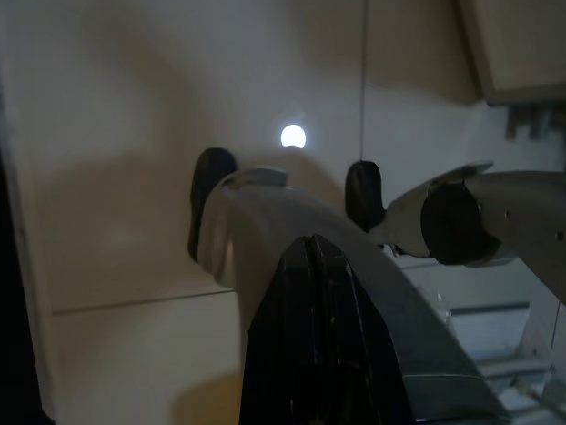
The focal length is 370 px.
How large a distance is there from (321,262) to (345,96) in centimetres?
59.7

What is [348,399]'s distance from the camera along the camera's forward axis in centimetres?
6.6

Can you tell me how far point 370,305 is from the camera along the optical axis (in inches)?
3.17

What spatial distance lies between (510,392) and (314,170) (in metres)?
0.609

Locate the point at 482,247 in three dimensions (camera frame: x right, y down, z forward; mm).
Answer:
(180, 32, 322)

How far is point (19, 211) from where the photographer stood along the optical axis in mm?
521

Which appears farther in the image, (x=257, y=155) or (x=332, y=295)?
(x=257, y=155)

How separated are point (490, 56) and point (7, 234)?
31.88 inches

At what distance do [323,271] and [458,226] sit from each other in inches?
11.08

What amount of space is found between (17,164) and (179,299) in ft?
1.026

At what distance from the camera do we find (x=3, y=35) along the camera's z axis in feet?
1.546

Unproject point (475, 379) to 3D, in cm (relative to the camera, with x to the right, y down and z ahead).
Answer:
(5.1, 4.5, 9.5)

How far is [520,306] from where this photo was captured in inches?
31.98

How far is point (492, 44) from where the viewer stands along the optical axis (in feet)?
1.926

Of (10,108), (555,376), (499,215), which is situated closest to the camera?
(499,215)

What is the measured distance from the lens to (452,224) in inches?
13.05

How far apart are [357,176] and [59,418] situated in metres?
0.642

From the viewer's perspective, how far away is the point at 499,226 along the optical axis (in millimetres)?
279

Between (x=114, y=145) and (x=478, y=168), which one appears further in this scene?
(x=114, y=145)

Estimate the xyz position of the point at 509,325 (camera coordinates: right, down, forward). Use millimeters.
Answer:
(507, 253, 797)

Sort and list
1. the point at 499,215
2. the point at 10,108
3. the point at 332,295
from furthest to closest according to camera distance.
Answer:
the point at 10,108 → the point at 499,215 → the point at 332,295

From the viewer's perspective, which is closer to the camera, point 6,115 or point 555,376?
point 6,115

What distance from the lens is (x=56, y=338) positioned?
1.845 ft
